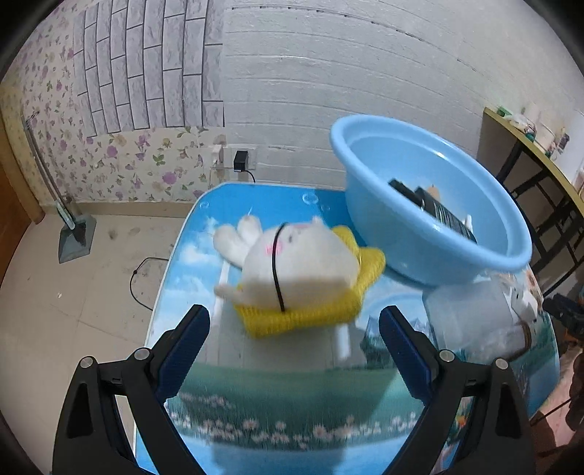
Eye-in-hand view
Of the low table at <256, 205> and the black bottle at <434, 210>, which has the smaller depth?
The black bottle

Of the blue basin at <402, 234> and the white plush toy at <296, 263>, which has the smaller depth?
The white plush toy

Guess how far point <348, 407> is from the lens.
12.7 cm

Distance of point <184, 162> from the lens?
72.8 cm

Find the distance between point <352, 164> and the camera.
14.9 cm

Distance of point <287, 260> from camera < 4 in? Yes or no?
No

